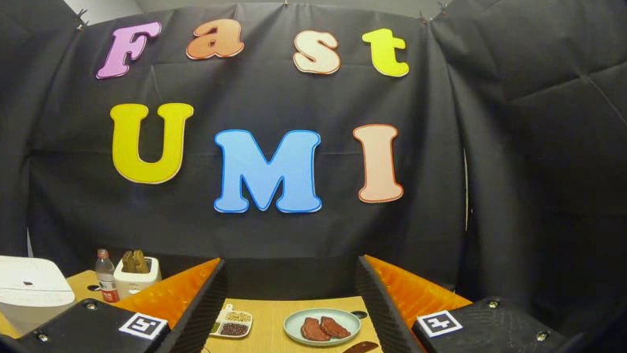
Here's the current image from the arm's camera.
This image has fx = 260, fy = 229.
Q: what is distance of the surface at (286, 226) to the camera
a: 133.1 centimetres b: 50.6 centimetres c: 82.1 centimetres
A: c
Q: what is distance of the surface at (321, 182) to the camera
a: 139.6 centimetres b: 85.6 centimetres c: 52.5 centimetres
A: b
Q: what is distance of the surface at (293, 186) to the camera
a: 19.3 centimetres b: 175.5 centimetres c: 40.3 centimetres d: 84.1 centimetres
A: d
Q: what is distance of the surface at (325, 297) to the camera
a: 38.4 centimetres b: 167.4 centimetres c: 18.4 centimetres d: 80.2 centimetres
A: d
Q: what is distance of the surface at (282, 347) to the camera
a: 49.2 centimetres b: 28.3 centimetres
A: a
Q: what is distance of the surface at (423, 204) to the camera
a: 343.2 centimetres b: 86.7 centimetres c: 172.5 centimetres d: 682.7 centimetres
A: b
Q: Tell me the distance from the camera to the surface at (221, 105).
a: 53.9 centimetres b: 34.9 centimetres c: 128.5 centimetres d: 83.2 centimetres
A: d
